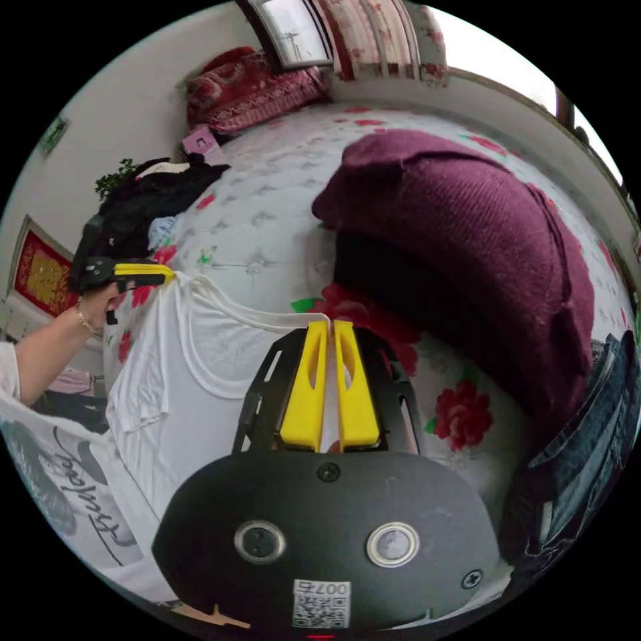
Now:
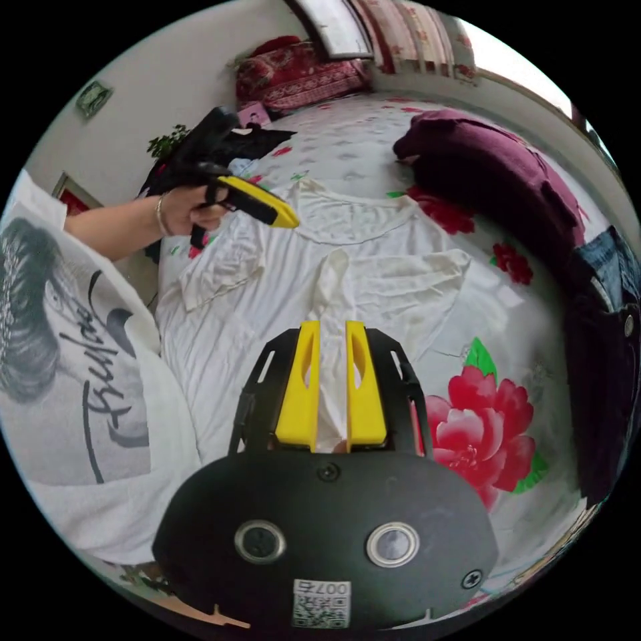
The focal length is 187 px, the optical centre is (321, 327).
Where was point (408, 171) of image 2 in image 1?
[332, 247]
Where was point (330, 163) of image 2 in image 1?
[239, 233]
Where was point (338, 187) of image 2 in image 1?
[237, 286]
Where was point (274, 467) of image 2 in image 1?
on the gripper
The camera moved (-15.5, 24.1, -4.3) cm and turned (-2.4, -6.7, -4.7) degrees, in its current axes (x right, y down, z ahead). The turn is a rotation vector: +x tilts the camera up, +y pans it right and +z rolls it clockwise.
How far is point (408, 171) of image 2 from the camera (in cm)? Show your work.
Same point in image 1: (332, 247)
Lens distortion: too large to triangulate
Depth by eye ≈ 35.2 cm
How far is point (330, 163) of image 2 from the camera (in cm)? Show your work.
Same point in image 1: (239, 233)
Lens distortion: too large to triangulate
Depth by eye ≈ 44.4 cm
